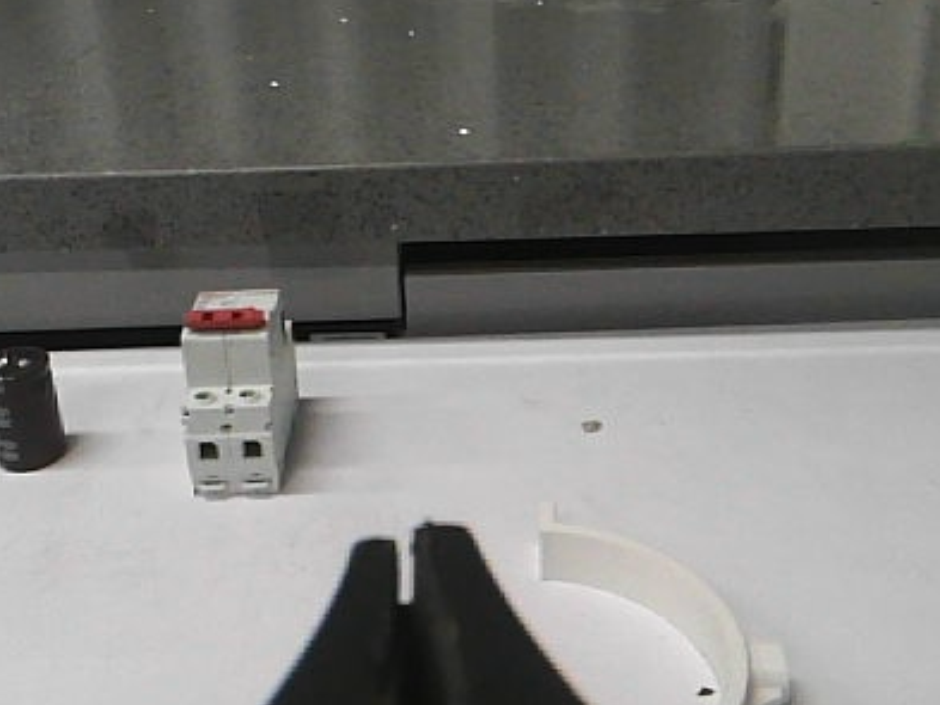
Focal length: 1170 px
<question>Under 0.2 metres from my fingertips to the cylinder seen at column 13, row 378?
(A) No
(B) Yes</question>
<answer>(A)</answer>
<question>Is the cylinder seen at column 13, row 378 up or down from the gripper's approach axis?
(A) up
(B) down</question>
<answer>(B)</answer>
